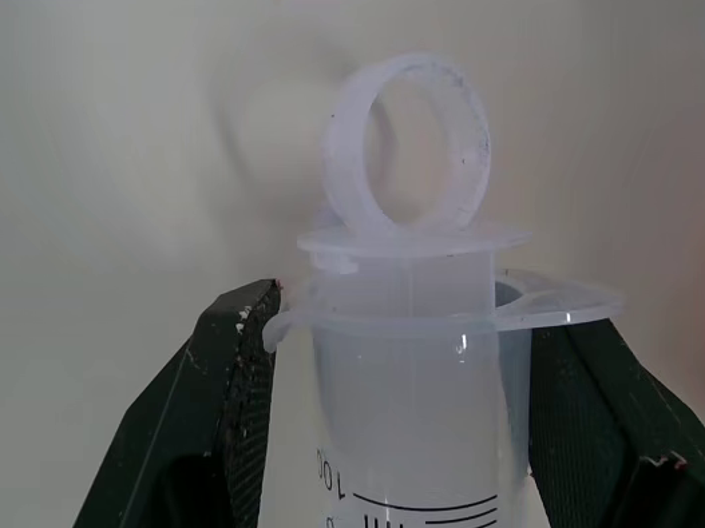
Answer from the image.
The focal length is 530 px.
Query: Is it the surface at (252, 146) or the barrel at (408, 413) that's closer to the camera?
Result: I'd say the barrel at (408, 413).
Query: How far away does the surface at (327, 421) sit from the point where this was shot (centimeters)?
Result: It's about 8.4cm away.
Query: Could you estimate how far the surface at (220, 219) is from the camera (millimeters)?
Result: About 110mm.
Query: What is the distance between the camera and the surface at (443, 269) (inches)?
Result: Approximately 3.0in.
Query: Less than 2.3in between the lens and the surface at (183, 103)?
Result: no
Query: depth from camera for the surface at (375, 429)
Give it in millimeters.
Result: Maybe 79mm.
